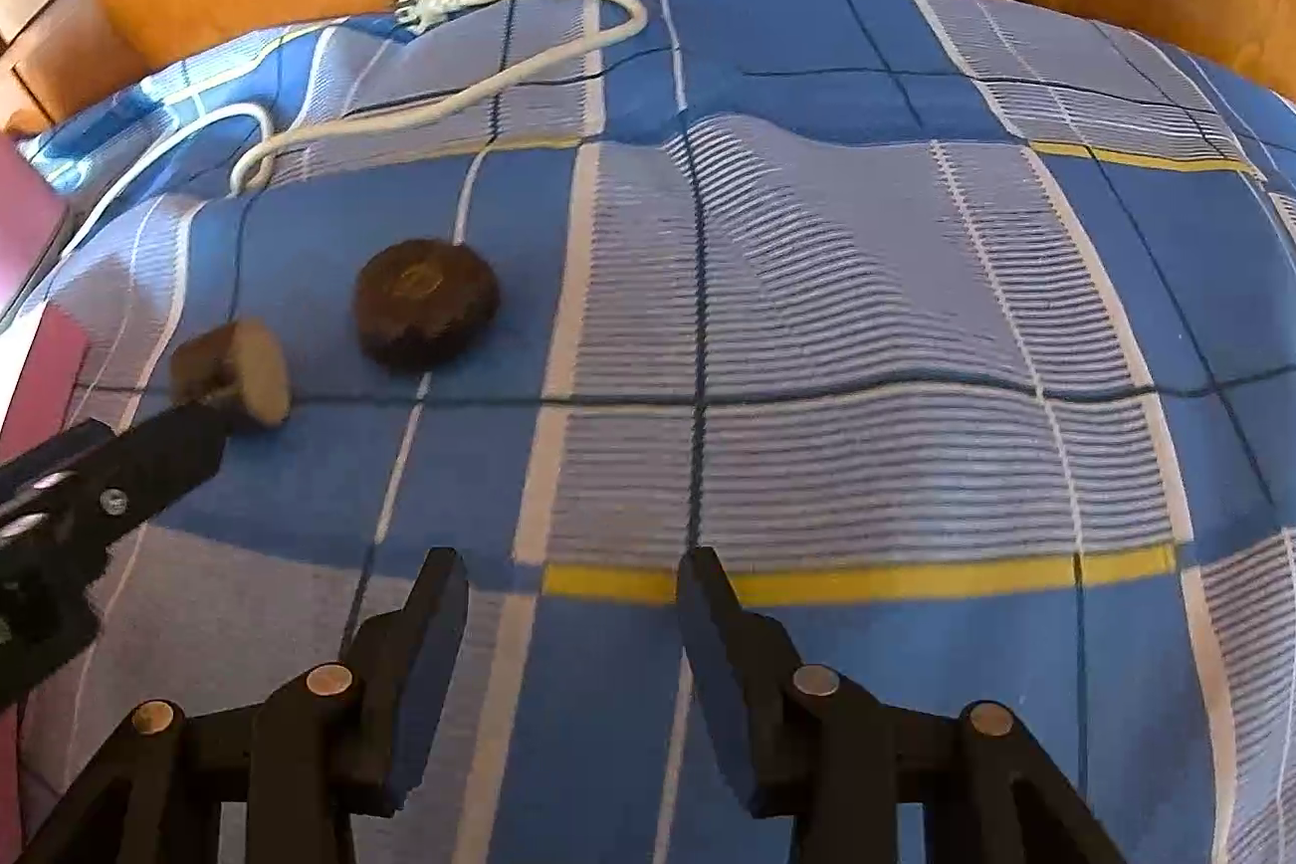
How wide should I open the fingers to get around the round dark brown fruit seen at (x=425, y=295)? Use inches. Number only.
1.6
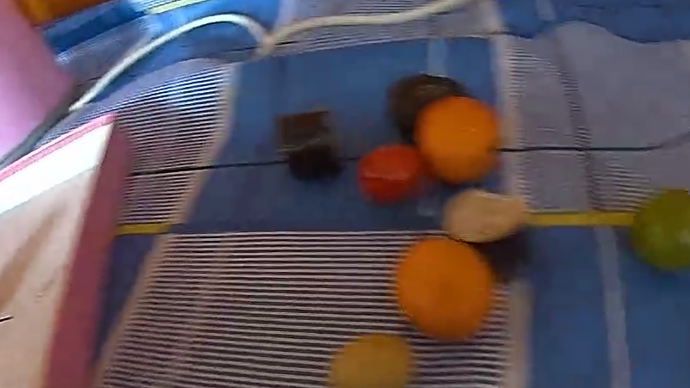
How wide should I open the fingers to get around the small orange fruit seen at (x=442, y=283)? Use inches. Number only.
1.4
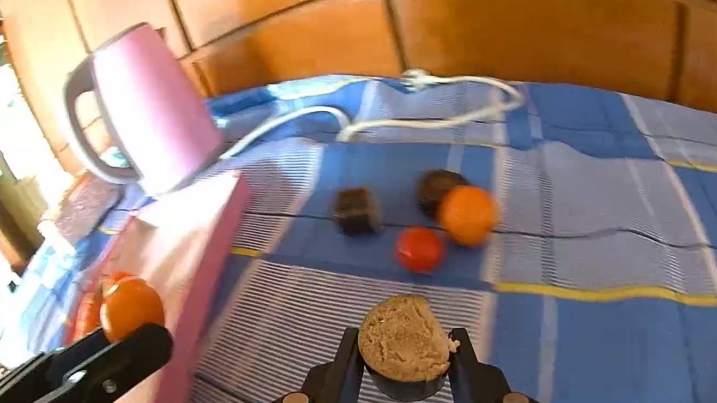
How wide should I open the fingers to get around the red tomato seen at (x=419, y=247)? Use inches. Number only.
1.1
